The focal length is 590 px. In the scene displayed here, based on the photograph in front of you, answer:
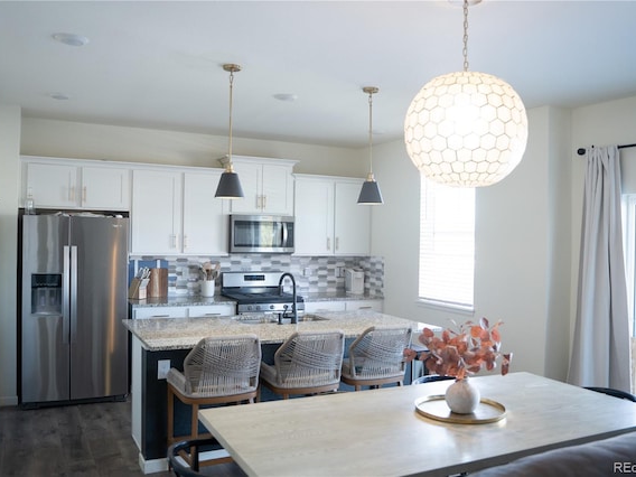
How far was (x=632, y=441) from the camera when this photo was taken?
1.73 metres

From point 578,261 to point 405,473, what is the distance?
3.52 m

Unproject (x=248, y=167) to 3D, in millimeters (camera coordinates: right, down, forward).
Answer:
(-751, -764, 6303)

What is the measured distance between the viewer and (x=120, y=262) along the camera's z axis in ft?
17.8

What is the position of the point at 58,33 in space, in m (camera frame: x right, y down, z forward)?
(-1.44, -1.14, 3.29)

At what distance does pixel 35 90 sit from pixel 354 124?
2.80 meters

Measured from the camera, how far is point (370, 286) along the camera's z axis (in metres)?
7.01

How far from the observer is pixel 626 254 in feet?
14.5

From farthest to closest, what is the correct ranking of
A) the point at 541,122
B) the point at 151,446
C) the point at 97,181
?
the point at 97,181
the point at 541,122
the point at 151,446

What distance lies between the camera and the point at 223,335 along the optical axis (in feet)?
11.6

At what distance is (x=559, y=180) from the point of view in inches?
186

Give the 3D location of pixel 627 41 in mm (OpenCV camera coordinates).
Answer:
(1704, -1081, 3192)

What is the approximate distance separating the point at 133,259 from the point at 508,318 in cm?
371

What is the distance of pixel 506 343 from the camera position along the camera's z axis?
501 centimetres

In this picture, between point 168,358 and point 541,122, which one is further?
point 541,122

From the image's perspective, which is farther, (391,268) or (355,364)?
(391,268)

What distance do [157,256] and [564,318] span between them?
13.0ft

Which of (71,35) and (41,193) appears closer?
(71,35)

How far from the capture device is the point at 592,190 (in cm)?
452

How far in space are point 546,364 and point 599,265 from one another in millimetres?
887

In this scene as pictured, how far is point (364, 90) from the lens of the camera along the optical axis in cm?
435

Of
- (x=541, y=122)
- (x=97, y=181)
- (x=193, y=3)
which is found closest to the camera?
(x=193, y=3)

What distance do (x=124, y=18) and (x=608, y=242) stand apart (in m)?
3.67
